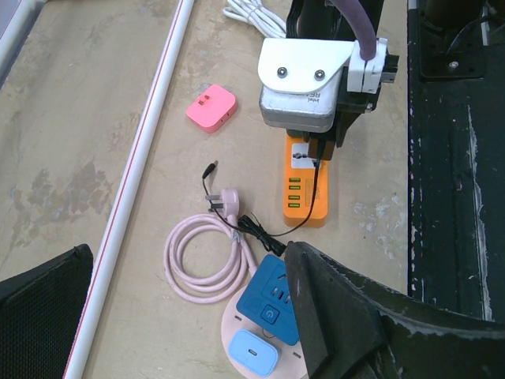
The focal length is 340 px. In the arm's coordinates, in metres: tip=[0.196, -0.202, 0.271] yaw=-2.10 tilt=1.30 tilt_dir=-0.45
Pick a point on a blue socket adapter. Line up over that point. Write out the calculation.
Blue socket adapter: at (263, 304)
Going straight down, the gripper lands at: (256, 301)
Error right in the picture ≈ 0.006 m
Error up in the picture ≈ -0.002 m
Picture right, in the arm's axes = (cos(yaw), sin(yaw)) = (cos(-2.10), sin(-2.10)) = (-0.505, -0.863)
Picture up, in the arm's axes = (-sin(yaw), cos(yaw)) = (0.863, -0.505)
Move = error right × picture right + error up × picture up = 0.006 × (-0.505, -0.863) + (-0.002) × (0.863, -0.505) = (-0.005, -0.004) m
Goal = tip + move = (0.196, -0.202) + (-0.005, -0.004) = (0.191, -0.206) m
Distance to move = √((-0.005)² + (-0.004)²) = 0.006 m
Already lined up (within 0.02 m)? 0.006 < 0.02, so yes
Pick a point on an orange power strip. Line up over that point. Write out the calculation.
Orange power strip: at (298, 183)
Going straight down, the gripper lands at: (256, 301)
Error right in the picture ≈ 0.047 m
Error up in the picture ≈ 0.136 m
Picture right, in the arm's axes = (cos(yaw), sin(yaw)) = (cos(-2.10), sin(-2.10)) = (-0.505, -0.863)
Picture up, in the arm's axes = (-sin(yaw), cos(yaw)) = (0.863, -0.505)
Move = error right × picture right + error up × picture up = 0.047 × (-0.505, -0.863) + 0.136 × (0.863, -0.505) = (0.094, -0.109) m
Goal = tip + move = (0.196, -0.202) + (0.094, -0.109) = (0.290, -0.311) m
Distance to move = √(0.094² + (-0.109)²) = 0.144 m
Already lined up (within 0.02 m)? 0.144 ≥ 0.02, so no
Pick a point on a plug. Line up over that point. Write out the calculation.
Plug: at (212, 108)
Going straight down, the gripper lands at: (256, 301)
Error right in the picture ≈ -0.058 m
Error up in the picture ≈ 0.274 m
Picture right, in the arm's axes = (cos(yaw), sin(yaw)) = (cos(-2.10), sin(-2.10)) = (-0.505, -0.863)
Picture up, in the arm's axes = (-sin(yaw), cos(yaw)) = (0.863, -0.505)
Move = error right × picture right + error up × picture up = -0.058 × (-0.505, -0.863) + 0.274 × (0.863, -0.505) = (0.266, -0.088) m
Goal = tip + move = (0.196, -0.202) + (0.266, -0.088) = (0.462, -0.290) m
Distance to move = √(0.266² + (-0.088)²) = 0.280 m
Already lined up (within 0.02 m)? 0.280 ≥ 0.02, so no
